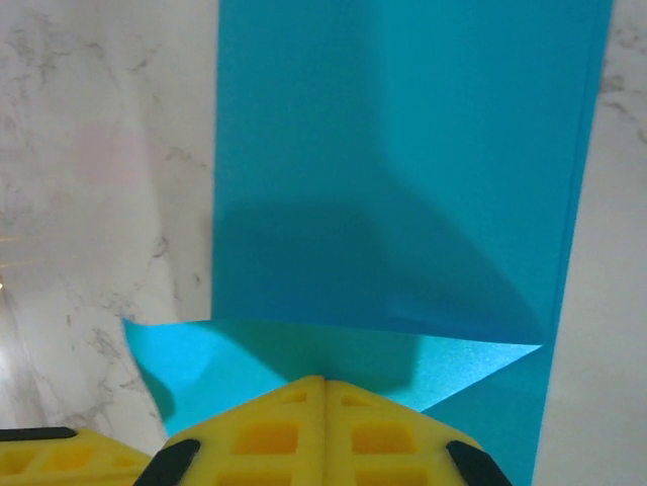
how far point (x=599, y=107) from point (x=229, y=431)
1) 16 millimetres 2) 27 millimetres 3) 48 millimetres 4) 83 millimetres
4
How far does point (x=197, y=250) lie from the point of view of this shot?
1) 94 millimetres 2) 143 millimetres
2
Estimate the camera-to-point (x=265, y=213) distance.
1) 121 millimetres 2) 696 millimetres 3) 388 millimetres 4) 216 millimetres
1
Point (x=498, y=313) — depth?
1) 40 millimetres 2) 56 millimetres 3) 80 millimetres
3
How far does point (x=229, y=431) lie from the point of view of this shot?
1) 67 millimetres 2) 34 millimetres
1
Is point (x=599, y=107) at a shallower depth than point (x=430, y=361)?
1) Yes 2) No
1
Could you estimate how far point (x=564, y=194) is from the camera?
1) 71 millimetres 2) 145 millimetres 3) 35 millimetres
1
